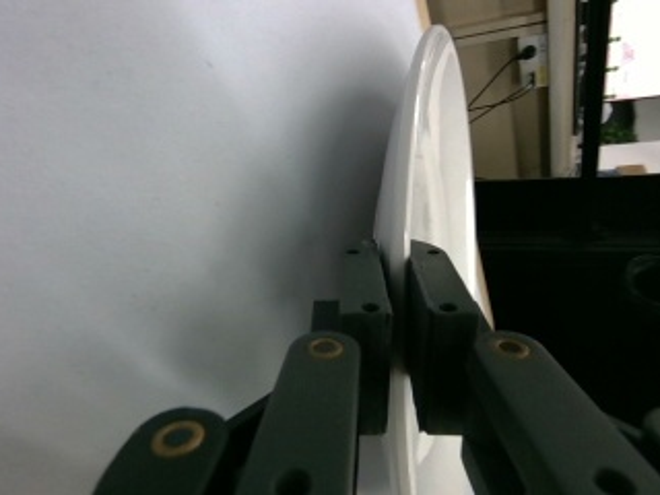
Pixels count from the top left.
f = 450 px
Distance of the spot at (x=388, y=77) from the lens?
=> Roughly 7.1 in.
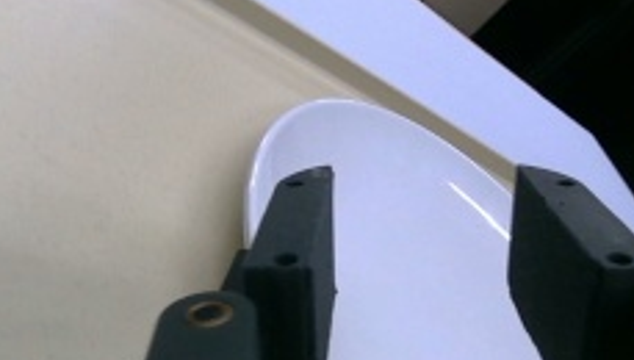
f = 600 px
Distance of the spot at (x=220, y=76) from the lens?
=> Roughly 8.7 in.
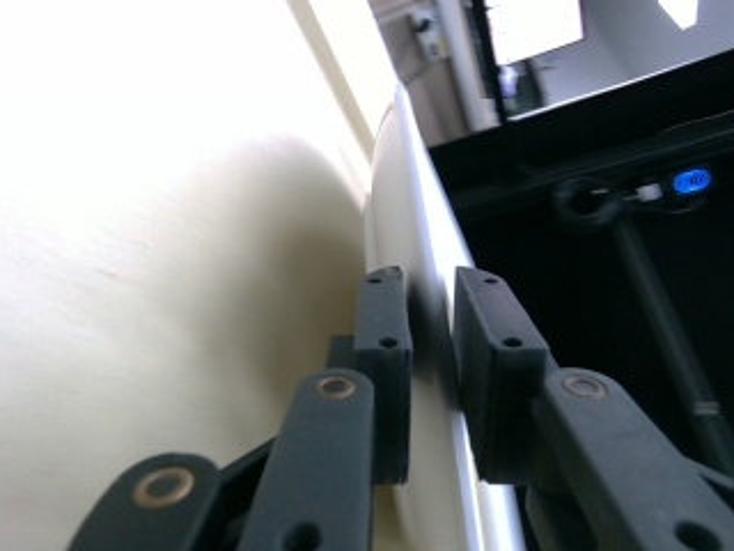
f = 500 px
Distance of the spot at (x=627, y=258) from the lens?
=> Roughly 48.6 in.
